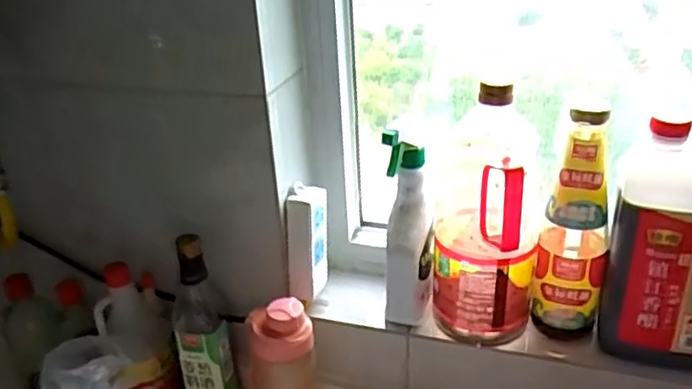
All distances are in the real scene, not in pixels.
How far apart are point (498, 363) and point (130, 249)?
542 millimetres

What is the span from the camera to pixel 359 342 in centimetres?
80.9

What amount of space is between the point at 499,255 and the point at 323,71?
0.30 m

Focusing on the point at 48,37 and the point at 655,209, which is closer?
the point at 655,209

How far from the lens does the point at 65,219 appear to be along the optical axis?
2.840 ft

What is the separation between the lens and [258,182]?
95.5cm

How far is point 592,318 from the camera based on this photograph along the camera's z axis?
0.76m

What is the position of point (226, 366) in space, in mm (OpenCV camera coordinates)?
(-161, 231, 851)

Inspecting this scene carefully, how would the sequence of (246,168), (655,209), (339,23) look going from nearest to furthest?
1. (655,209)
2. (339,23)
3. (246,168)

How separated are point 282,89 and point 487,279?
33.3 centimetres

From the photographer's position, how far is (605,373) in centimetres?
78.2

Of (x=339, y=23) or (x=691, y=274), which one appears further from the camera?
(x=339, y=23)

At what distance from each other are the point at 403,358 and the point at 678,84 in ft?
1.55

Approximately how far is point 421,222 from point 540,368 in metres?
0.25

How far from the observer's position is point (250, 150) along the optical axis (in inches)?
37.13

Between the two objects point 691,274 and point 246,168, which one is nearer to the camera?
point 691,274

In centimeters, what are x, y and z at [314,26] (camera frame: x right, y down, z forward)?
(-3.7, -19.7, 74.3)

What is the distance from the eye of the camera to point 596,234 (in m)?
0.74

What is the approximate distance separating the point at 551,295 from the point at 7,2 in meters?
0.71

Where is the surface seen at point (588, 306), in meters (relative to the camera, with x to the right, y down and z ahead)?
(0.284, 0.132, 0.743)

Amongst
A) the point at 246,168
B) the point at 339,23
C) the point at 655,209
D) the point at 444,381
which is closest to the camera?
the point at 655,209

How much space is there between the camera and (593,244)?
741 millimetres

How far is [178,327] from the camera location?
0.83 meters
